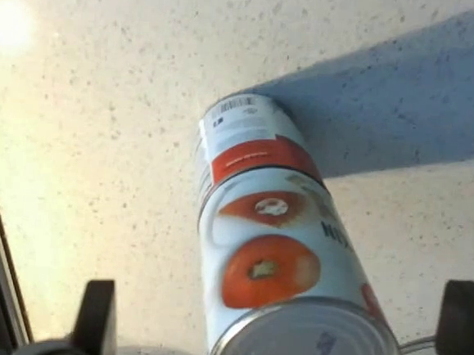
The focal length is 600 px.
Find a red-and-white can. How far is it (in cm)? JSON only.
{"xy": [304, 354], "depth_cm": 23.0}
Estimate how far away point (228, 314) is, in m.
0.230
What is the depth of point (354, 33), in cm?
37.8
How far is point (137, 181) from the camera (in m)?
0.437
